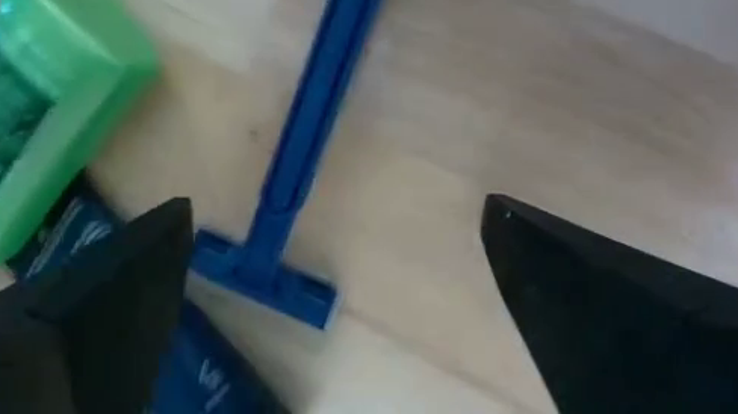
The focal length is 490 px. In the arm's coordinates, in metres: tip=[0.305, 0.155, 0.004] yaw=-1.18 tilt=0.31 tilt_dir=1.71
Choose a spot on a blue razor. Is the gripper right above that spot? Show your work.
Blue razor: pixel (312, 127)
Where the gripper would land: (358, 202)
Gap right in the image ≈ -0.009 m
Gap up in the image ≈ 0.021 m
Image right, in the arm's axes = (cos(yaw), sin(yaw)) = (cos(-1.18), sin(-1.18)) = (0.381, -0.925)
Image up, in the arm's axes = (-sin(yaw), cos(yaw)) = (0.925, 0.381)
Move = gap right · image right + gap up · image up = -0.009 · (0.381, -0.925) + 0.021 · (0.925, 0.381) = (0.016, 0.016) m
Goal = tip + move = (0.305, 0.155) + (0.016, 0.016) = (0.321, 0.171) m
Length of the move = √(0.016² + 0.016²) = 0.023 m
Lined up (within 0.02 m)? 0.023 ≥ 0.02, so no
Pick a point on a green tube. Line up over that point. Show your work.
Green tube: pixel (3, 120)
Where the gripper would land: (358, 202)
Gap right in the image ≈ -0.074 m
Gap up in the image ≈ 0.022 m
Image right, in the arm's axes = (cos(yaw), sin(yaw)) = (cos(-1.18), sin(-1.18)) = (0.381, -0.925)
Image up, in the arm's axes = (-sin(yaw), cos(yaw)) = (0.925, 0.381)
Move = gap right · image right + gap up · image up = -0.074 · (0.381, -0.925) + 0.022 · (0.925, 0.381) = (-0.008, 0.077) m
Goal = tip + move = (0.305, 0.155) + (-0.008, 0.077) = (0.297, 0.232) m
Length of the move = √((-0.008)² + 0.077²) = 0.077 m
Lined up before the move (within 0.02 m)? 0.077 ≥ 0.02, so no
